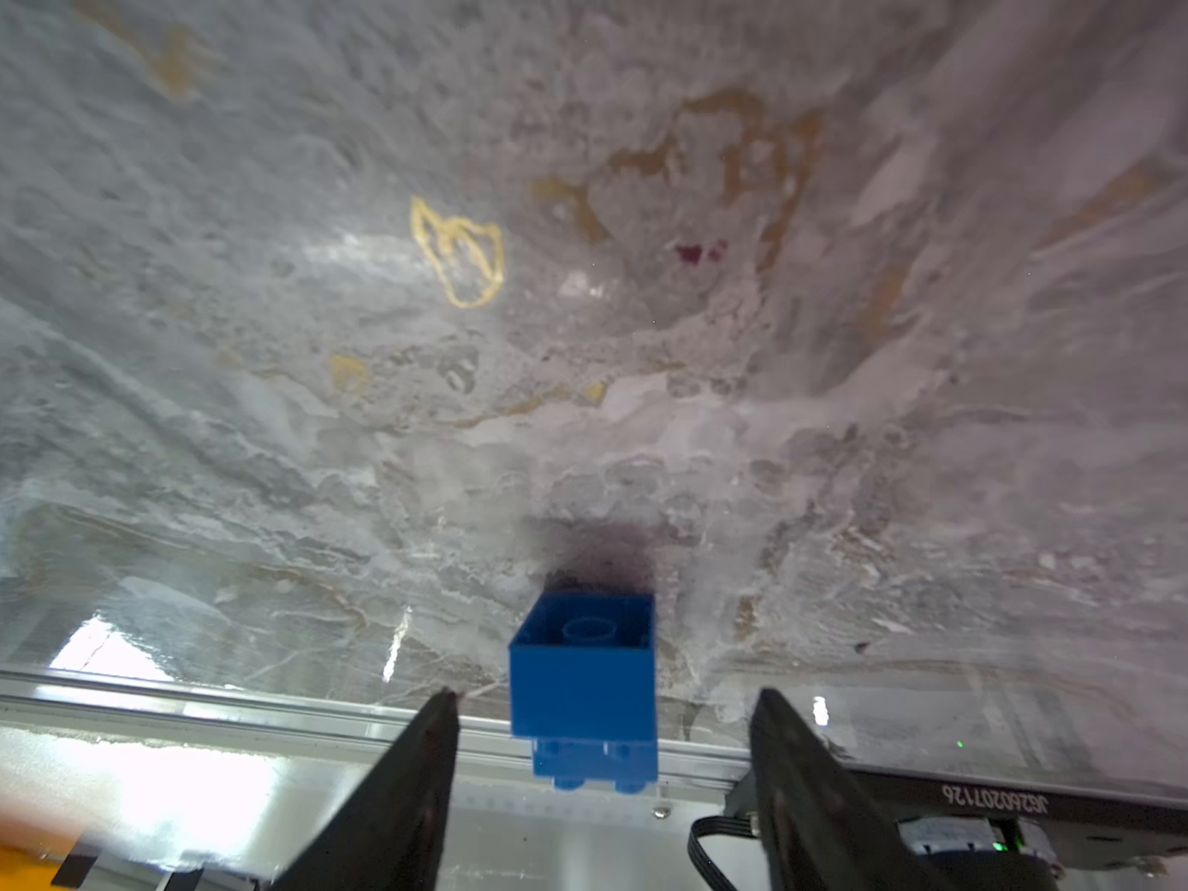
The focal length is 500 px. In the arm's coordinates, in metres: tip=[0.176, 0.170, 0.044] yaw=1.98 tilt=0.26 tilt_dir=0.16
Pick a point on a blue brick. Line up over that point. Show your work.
Blue brick: at (582, 679)
Where the gripper would land: (604, 654)
Offset right in the image ≈ -0.004 m
Offset up in the image ≈ -0.007 m
Image right, in the arm's axes = (cos(yaw), sin(yaw)) = (cos(1.98), sin(1.98)) = (-0.398, 0.917)
Image up, in the arm's axes = (-sin(yaw), cos(yaw)) = (-0.917, -0.398)
Move = offset right · image right + offset up · image up = -0.004 · (-0.398, 0.917) + (-0.007) · (-0.917, -0.398) = (0.008, -0.001) m
Target = tip + move = (0.176, 0.170) + (0.008, -0.001) = (0.184, 0.169) m
Distance to move = √(0.008² + (-0.001)²) = 0.008 m
Lined up to begin with (within 0.02 m)? 0.008 < 0.02, so yes
